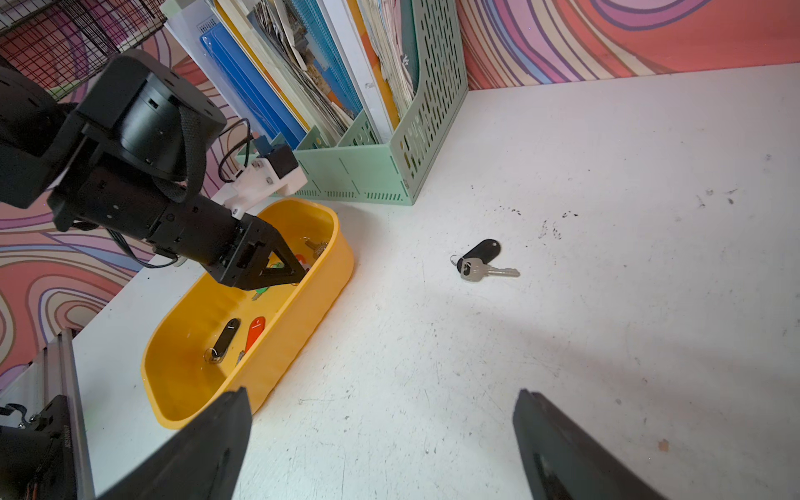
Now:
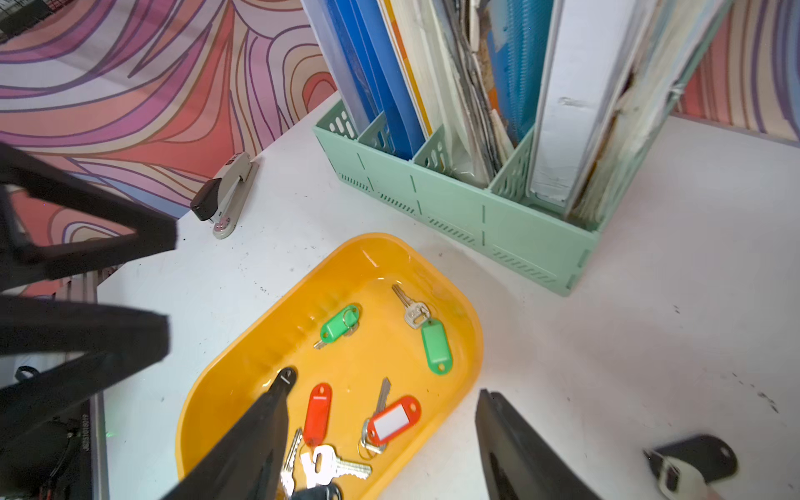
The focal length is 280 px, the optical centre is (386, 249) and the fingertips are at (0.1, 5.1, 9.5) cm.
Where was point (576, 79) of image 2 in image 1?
[363, 71]
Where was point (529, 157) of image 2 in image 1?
[371, 129]
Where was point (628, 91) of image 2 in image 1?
[382, 67]
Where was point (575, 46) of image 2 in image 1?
[352, 54]
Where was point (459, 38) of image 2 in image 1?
[292, 64]
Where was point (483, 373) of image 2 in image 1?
[365, 265]
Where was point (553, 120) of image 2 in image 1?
[369, 99]
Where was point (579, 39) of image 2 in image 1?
[348, 48]
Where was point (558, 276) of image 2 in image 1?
[398, 190]
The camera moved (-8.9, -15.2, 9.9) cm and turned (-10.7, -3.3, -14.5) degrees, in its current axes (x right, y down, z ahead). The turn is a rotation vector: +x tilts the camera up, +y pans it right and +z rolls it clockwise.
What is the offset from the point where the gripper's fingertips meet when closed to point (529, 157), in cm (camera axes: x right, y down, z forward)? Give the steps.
Same point in image 1: (371, 129)
Lens distortion: small
With the camera's turn undone = (371, 129) rotated by (10.7, 3.3, 14.5) degrees = (427, 63)
Disparity in x = 427 - 529 = -102 px
Pixels from centre = 427 - 386 = 41 px
Depth = (focal length * move right - pixels from centre * move ahead) / disparity = (280 * (-8.9) - 41 * 9.9) / (-102) = (-2492 - 405.9) / (-102) = -2897.9 / (-102) = 28.4 cm
Right of the camera ~ 14.5 cm
Down from the camera ~ -8.7 cm
Offset = (right, down, depth) - fingertips = (14.5, -8.7, 28.4) - (0.1, 5.1, 9.5) = (14.4, -13.8, 18.9) cm
Between the fingers? no
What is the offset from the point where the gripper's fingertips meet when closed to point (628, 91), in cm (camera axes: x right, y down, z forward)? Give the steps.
Same point in image 1: (382, 67)
Lens distortion: small
With the camera's turn undone = (382, 67) rotated by (10.7, 3.3, 14.5) degrees = (459, -12)
Disparity in x = 459 - 628 = -169 px
Pixels from centre = 459 - 386 = 73 px
Depth = (focal length * move right - pixels from centre * move ahead) / disparity = (280 * (-8.9) - 73 * 9.9) / (-169) = (-2492 - 722.7) / (-169) = -3214.7 / (-169) = 19.0 cm
Right of the camera ~ 16.5 cm
Down from the camera ~ -10.0 cm
Offset = (right, down, depth) - fingertips = (16.5, -10.0, 19.0) - (0.1, 5.1, 9.5) = (16.4, -15.1, 9.5) cm
Between the fingers? no
